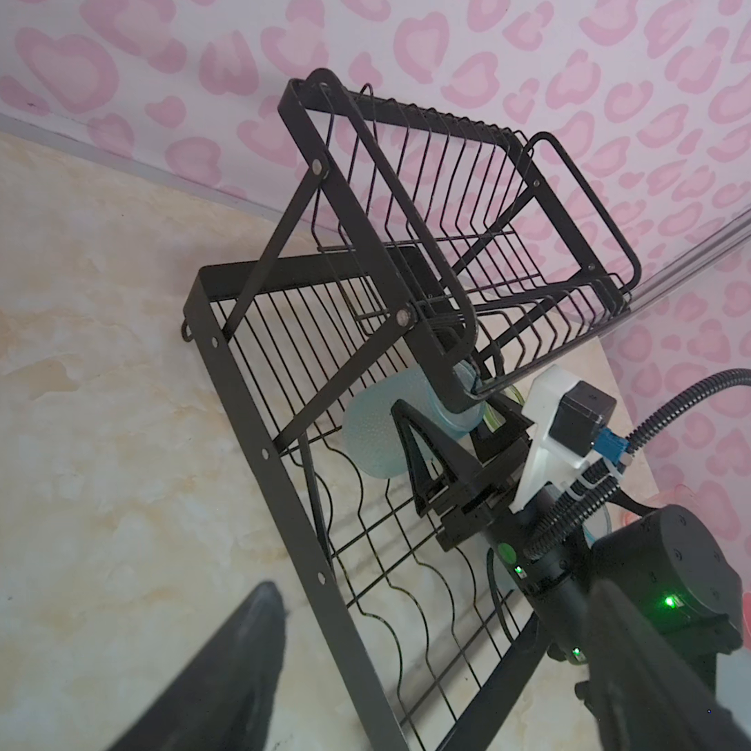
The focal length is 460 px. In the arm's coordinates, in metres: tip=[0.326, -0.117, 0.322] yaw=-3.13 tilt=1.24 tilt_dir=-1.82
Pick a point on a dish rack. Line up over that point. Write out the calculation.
Dish rack: at (404, 299)
Spot straight below the gripper: (135, 703)
Offset right in the image ≈ 0.029 m
Offset up in the image ≈ 0.148 m
Image right, in the arm's axes = (cos(yaw), sin(yaw)) = (cos(-3.13), sin(-3.13)) = (-1.000, -0.012)
Image up, in the arm's axes = (-sin(yaw), cos(yaw)) = (0.012, -1.000)
Move = offset right × image right + offset up × image up = 0.029 × (-1.000, -0.012) + 0.148 × (0.012, -1.000) = (-0.027, -0.148) m
Target = tip + move = (0.326, -0.117) + (-0.027, -0.148) = (0.299, -0.265) m
Length of the move = √((-0.027)² + (-0.148)²) = 0.150 m
Lined up before moving (within 0.02 m)? 0.150 ≥ 0.02, so no
